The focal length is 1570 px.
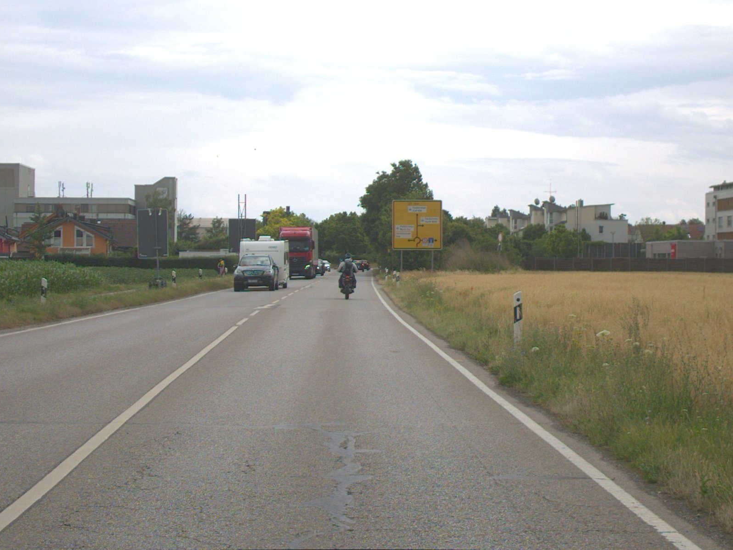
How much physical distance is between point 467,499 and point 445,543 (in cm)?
168

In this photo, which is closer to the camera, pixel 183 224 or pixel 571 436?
pixel 571 436

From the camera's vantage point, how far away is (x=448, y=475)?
1125 centimetres

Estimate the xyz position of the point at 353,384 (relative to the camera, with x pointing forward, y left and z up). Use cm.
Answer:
(1899, 15, -132)

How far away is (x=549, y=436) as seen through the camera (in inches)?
550

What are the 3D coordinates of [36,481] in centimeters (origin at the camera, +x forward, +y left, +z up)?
(1045, 220, -137)

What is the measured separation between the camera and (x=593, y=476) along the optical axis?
448 inches

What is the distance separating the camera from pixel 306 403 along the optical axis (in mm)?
16382

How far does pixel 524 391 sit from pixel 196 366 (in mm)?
4672

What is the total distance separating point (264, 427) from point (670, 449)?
12.8 ft

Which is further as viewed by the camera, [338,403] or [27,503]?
[338,403]

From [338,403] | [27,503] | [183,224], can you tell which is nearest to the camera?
[27,503]

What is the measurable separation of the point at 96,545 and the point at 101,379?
10.7 meters

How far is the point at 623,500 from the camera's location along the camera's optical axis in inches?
405

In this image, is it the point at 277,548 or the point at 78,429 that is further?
the point at 78,429

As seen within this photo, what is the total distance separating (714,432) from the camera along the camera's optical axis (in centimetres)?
1207

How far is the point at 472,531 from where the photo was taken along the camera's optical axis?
29.2ft

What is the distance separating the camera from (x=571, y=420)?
15348mm

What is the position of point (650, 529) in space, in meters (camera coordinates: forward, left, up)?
(9.06, -1.63, -1.45)

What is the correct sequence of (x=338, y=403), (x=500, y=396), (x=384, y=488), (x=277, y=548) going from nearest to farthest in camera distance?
(x=277, y=548), (x=384, y=488), (x=338, y=403), (x=500, y=396)

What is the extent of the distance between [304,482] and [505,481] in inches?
56.8

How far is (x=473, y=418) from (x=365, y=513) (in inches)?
232

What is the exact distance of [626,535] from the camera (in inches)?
352
